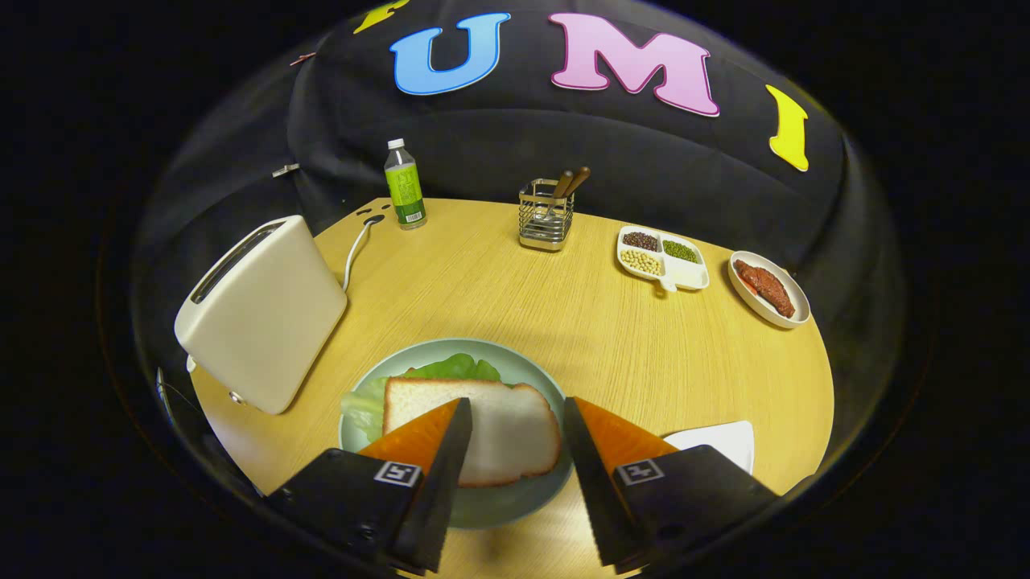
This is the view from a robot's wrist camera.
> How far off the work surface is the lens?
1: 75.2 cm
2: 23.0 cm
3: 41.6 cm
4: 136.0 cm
2: 23.0 cm
